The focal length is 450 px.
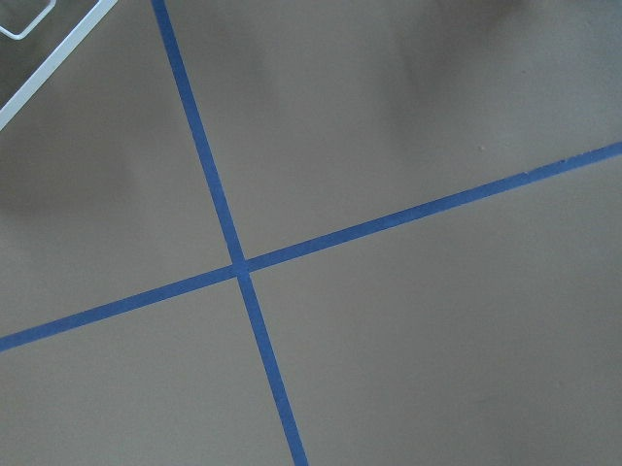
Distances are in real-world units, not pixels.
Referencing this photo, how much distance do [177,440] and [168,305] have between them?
10.2cm

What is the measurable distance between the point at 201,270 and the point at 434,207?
0.616 ft

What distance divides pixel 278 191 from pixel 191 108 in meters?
0.09

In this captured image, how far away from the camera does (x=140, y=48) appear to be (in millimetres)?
353

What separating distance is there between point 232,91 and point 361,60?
104mm

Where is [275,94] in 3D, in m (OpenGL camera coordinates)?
(-0.028, 0.111, -0.354)

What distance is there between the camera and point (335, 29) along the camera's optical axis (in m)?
0.36

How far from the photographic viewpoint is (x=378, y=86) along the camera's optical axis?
356 mm

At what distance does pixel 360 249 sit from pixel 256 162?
0.345 feet

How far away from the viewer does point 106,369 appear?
34.3cm

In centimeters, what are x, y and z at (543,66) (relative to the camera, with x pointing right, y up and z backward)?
(18.5, 13.5, -36.0)

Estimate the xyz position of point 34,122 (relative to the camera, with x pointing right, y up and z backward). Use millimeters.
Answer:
(-214, 88, -349)

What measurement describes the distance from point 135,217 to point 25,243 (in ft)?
0.28

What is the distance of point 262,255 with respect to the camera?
350 millimetres

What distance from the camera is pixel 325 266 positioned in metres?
0.35

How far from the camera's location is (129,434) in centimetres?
34.2

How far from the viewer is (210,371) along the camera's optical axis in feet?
1.13

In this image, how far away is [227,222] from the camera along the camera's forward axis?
13.77 inches
